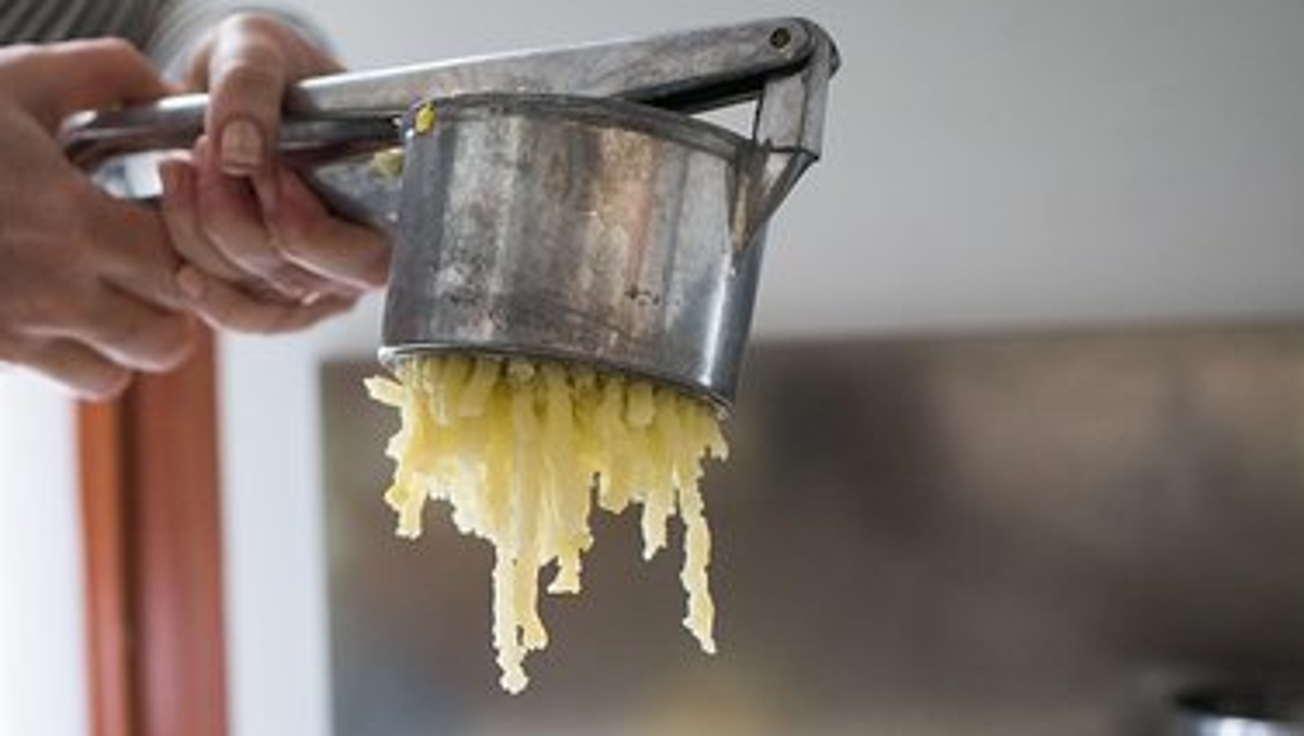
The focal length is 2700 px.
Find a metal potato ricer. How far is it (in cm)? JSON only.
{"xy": [549, 192], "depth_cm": 66.1}
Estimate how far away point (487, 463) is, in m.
0.720
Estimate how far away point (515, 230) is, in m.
0.666
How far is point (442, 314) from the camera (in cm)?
68.0
